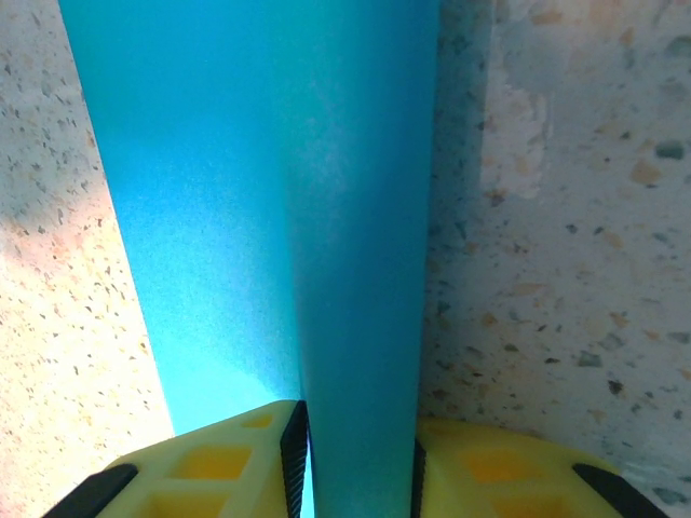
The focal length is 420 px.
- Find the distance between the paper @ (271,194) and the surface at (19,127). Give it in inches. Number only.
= 3.3
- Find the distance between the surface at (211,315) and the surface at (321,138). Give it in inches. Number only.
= 2.5
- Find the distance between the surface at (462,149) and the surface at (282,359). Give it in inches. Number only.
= 2.2
